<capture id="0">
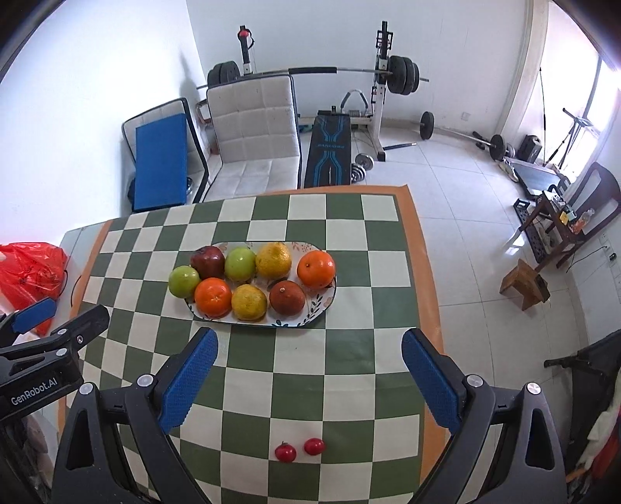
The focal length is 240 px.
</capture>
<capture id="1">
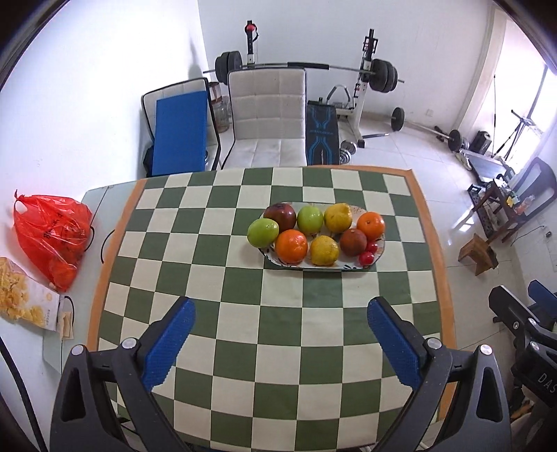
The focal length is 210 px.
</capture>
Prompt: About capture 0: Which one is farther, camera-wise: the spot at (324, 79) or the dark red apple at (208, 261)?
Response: the spot at (324, 79)

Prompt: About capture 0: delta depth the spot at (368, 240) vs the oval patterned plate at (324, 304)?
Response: roughly 8.3 cm

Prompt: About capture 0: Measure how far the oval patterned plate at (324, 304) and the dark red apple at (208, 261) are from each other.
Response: roughly 20.2 cm

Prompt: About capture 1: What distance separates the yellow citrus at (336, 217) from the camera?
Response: roughly 40.9 cm

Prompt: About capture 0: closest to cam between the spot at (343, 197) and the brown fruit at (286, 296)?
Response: the brown fruit at (286, 296)

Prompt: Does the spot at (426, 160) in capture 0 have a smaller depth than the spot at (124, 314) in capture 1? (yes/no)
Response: no

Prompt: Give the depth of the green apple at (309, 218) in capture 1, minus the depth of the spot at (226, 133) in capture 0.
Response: -54.1 cm

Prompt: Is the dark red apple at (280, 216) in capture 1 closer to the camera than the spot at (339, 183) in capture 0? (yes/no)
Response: yes

